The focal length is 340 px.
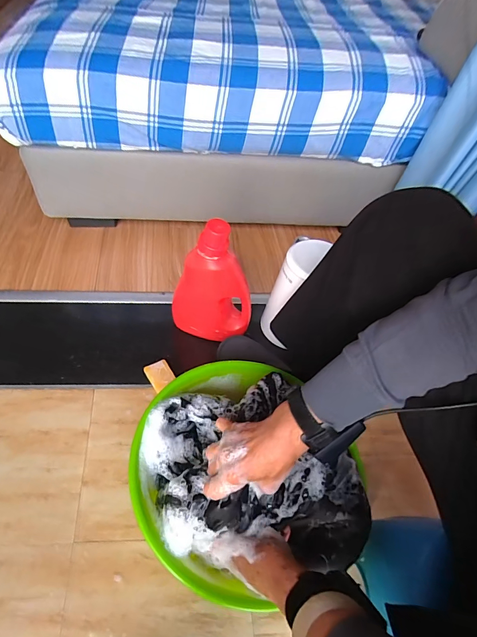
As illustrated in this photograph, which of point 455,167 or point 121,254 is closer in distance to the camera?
point 455,167

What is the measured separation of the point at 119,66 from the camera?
710mm

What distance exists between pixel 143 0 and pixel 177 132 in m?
0.371

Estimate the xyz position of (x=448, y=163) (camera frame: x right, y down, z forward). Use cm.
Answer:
(42.2, -30.8, 82.1)

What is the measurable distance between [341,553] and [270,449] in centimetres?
21.1

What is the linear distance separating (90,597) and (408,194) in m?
0.737

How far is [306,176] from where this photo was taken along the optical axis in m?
0.942

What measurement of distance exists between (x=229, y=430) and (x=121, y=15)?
909mm

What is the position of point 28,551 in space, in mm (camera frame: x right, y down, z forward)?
(-357, 397, 500)

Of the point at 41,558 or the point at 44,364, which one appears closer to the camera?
the point at 41,558

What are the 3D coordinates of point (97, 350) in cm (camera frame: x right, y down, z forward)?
(-33.5, 8.2, 76.2)

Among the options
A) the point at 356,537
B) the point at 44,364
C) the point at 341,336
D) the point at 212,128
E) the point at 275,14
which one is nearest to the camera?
the point at 356,537

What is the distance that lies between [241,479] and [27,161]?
2.758 feet

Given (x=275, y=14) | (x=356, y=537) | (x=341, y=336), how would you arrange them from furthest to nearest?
(x=275, y=14)
(x=341, y=336)
(x=356, y=537)

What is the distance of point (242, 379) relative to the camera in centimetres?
65.0

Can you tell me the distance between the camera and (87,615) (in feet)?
1.542

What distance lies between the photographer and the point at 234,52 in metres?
0.779

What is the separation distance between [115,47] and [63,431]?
0.771 m

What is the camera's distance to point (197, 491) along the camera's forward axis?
1.421 feet

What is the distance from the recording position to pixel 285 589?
1.165 feet

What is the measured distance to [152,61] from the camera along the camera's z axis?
724 millimetres

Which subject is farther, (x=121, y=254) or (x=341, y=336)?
(x=121, y=254)

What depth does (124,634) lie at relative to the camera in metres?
0.465
